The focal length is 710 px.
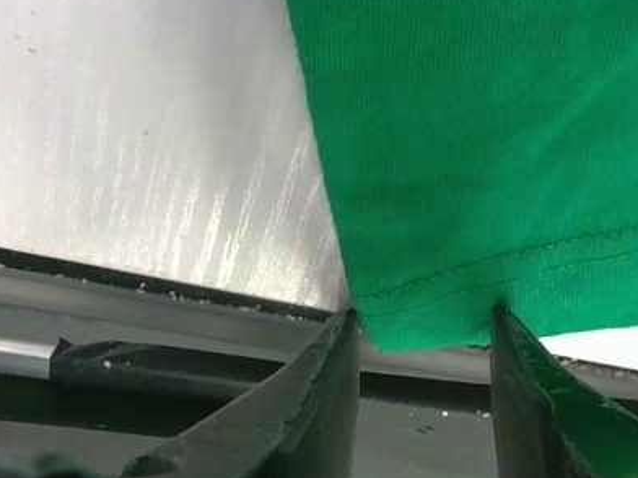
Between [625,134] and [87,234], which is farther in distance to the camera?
[87,234]

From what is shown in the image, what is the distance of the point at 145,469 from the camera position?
77 mm

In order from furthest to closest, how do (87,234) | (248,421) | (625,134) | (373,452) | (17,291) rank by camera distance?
(373,452)
(17,291)
(87,234)
(625,134)
(248,421)

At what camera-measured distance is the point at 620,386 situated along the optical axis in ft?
0.58

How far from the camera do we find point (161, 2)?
0.333 feet

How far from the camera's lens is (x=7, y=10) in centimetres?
10.3

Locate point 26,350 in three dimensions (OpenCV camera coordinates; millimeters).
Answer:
(-59, 23, 155)

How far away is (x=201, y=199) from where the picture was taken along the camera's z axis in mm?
127

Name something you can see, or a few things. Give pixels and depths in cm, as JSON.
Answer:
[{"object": "sleeve hem", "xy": [433, 304], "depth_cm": 14.1}]

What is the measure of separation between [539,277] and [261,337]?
0.208ft

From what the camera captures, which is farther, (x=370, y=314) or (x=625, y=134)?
(x=370, y=314)

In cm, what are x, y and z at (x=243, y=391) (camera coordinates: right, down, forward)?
(-1.6, 3.4, 16.4)

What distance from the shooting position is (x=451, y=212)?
125 mm

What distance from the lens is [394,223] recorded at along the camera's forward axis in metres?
0.13

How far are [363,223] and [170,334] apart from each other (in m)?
0.06

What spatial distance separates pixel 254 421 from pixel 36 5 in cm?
6.3

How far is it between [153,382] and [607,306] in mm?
99

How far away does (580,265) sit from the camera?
132 mm
